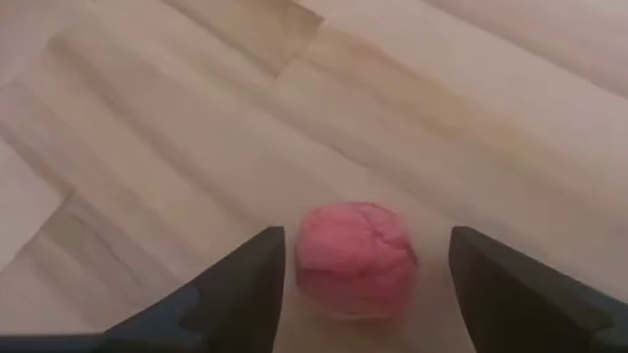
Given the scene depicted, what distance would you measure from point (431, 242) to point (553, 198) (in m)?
0.035

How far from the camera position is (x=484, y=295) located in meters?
0.086

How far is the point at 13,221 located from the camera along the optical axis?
5.46 inches

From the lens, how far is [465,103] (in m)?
0.124

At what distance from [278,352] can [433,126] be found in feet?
0.249

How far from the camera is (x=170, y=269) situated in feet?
0.411

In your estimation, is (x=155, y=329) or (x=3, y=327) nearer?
(x=155, y=329)

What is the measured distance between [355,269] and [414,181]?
0.105 feet

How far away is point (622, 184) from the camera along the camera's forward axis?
11.0cm

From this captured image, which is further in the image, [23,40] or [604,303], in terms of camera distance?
[23,40]

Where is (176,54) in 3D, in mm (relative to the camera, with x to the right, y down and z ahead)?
(-46, -41, 147)

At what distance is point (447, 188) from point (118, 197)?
9.9 cm

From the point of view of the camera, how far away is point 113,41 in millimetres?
153

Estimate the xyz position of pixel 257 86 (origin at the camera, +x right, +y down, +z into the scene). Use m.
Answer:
(-0.018, -0.029, 0.138)

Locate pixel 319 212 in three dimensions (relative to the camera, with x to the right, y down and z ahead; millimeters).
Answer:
(2, 9, 115)

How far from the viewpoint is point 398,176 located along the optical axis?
121 mm

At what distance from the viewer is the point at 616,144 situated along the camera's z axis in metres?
0.113

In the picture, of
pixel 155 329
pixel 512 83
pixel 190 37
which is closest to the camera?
pixel 155 329

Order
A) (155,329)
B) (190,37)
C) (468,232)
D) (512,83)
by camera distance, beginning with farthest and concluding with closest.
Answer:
(190,37)
(512,83)
(468,232)
(155,329)

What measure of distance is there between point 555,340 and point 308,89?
9.6 cm

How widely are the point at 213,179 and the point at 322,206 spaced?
0.114ft

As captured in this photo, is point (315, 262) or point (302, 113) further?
point (302, 113)

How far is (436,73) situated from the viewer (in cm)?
12.8
